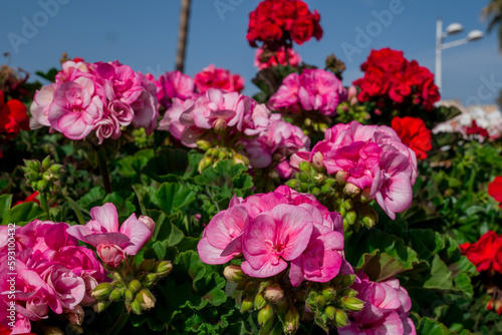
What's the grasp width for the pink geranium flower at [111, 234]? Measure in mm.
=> 43 mm
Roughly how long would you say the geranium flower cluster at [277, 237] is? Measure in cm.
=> 7.6 cm
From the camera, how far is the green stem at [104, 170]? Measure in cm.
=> 55.3 cm
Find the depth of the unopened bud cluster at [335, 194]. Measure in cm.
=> 43.5 cm
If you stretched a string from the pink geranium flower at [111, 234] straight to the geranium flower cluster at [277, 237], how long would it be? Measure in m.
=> 0.091 m
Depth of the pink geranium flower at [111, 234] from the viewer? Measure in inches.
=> 14.3 in
